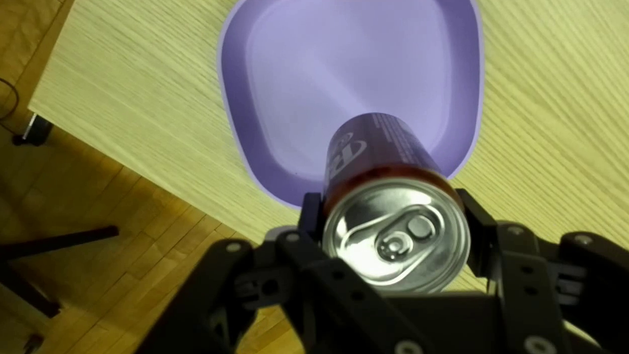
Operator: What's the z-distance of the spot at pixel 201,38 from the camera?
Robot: Roughly 272 millimeters.
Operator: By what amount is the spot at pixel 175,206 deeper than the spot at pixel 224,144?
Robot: Roughly 923 millimeters.
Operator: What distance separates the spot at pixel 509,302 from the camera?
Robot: Roughly 81 millimeters.
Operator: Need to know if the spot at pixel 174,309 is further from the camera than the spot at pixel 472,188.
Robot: No.
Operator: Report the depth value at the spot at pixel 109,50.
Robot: Roughly 277 millimeters.
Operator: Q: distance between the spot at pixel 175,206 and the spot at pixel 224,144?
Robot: Roughly 1010 millimeters.
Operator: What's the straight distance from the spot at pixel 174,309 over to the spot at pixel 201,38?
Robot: Roughly 232 millimeters.
